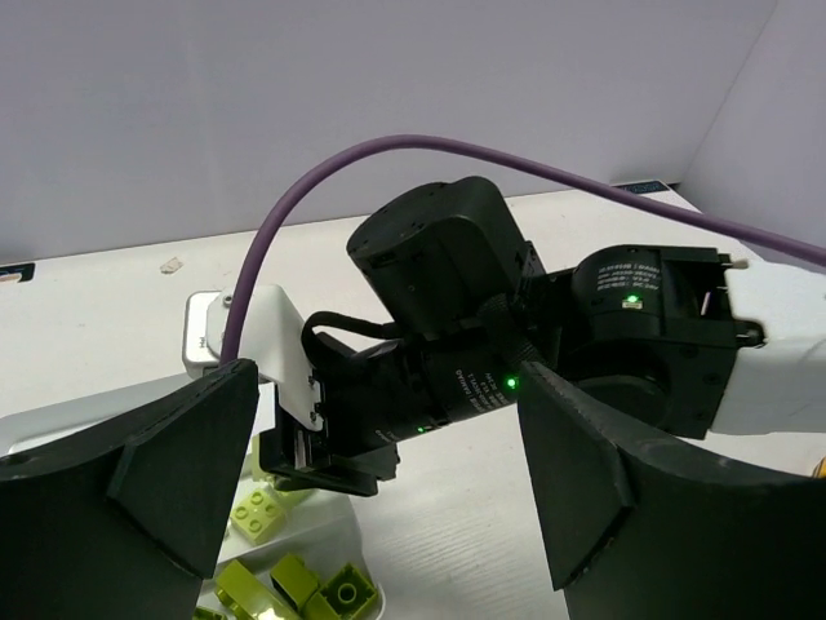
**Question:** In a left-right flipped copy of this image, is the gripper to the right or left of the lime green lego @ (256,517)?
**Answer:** left

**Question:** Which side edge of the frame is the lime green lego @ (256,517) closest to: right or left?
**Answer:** left

